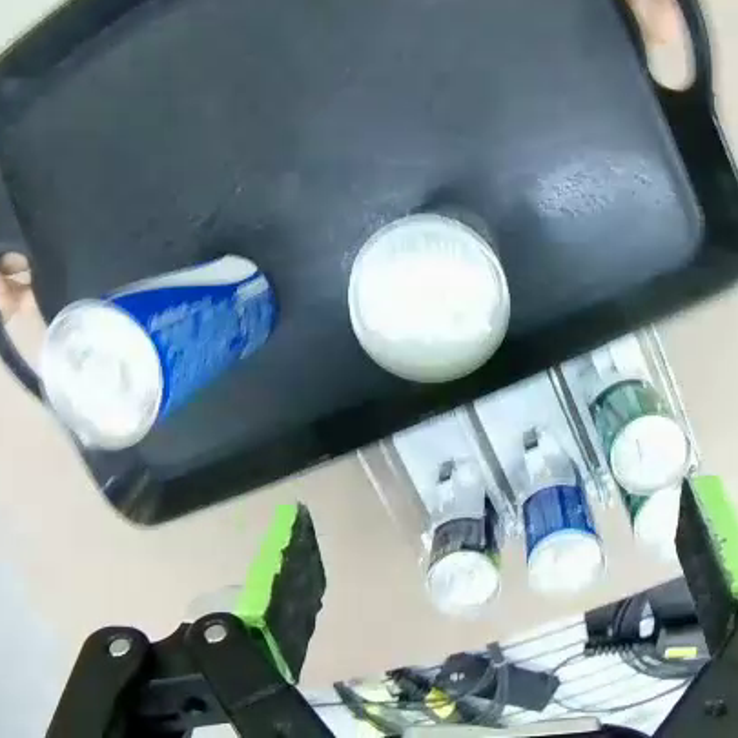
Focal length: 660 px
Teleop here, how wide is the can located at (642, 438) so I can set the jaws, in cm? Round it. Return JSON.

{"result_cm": 5}

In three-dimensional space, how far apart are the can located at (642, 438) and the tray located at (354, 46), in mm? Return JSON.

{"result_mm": 276}

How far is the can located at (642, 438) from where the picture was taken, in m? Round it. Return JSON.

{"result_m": 0.38}

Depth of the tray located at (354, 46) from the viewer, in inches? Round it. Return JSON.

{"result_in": 12}

